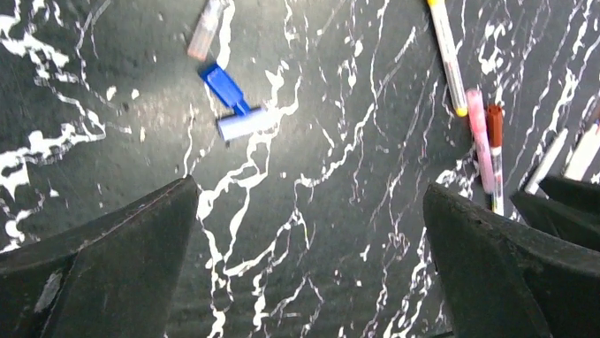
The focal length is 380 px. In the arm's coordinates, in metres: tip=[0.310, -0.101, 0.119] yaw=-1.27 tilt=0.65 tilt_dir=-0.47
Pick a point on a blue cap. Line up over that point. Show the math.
Blue cap: pixel (216, 79)
Spot straight below the gripper: (235, 109)
Offset right in the image ≈ -0.009 m
Offset up in the image ≈ 0.021 m
Image right, in the arm's axes = (cos(yaw), sin(yaw)) = (cos(-1.27), sin(-1.27)) = (0.296, -0.955)
Image up, in the arm's axes = (-sin(yaw), cos(yaw)) = (0.955, 0.296)
Move = offset right * image right + offset up * image up = -0.009 * (0.296, -0.955) + 0.021 * (0.955, 0.296) = (0.017, 0.015) m
Goal = tip + move = (0.310, -0.101) + (0.017, 0.015) = (0.327, -0.086) m
Distance to move = sqrt(0.017^2 + 0.015^2) = 0.023 m
Already lined up (within 0.02 m)? 0.023 >= 0.02, so no
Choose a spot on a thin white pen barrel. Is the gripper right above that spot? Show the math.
Thin white pen barrel: pixel (445, 42)
Spot straight below the gripper: (235, 109)
Offset right in the image ≈ 0.159 m
Offset up in the image ≈ 0.026 m
Image right, in the arm's axes = (cos(yaw), sin(yaw)) = (cos(-1.27), sin(-1.27)) = (0.296, -0.955)
Image up, in the arm's axes = (-sin(yaw), cos(yaw)) = (0.955, 0.296)
Move = offset right * image right + offset up * image up = 0.159 * (0.296, -0.955) + 0.026 * (0.955, 0.296) = (0.072, -0.144) m
Goal = tip + move = (0.310, -0.101) + (0.072, -0.144) = (0.382, -0.245) m
Distance to move = sqrt(0.072^2 + (-0.144)^2) = 0.161 m
Lined up (within 0.02 m)? 0.161 >= 0.02, so no
